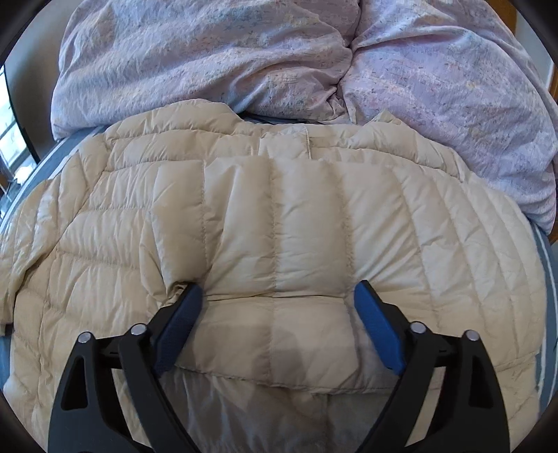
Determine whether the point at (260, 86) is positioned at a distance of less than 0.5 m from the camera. yes
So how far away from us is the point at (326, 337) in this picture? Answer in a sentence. Seen from the camera, the point at (326, 337) lies at a depth of 0.096 m.
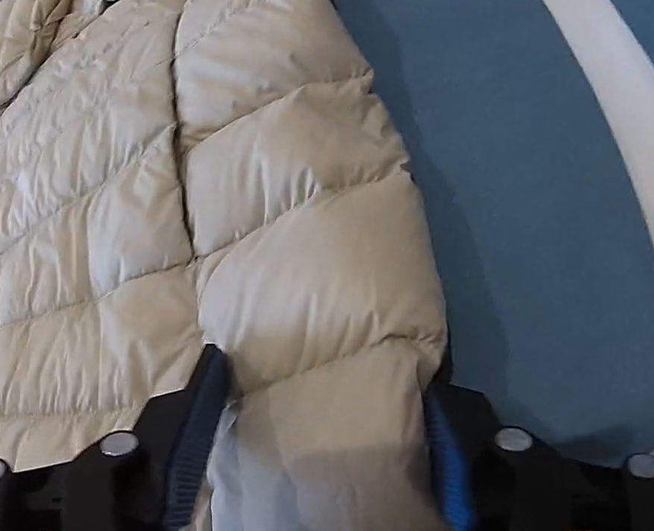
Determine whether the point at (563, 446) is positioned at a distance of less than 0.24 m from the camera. yes
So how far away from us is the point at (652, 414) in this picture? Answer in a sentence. Seen from the camera, the point at (652, 414) lies at a depth of 0.095 m.
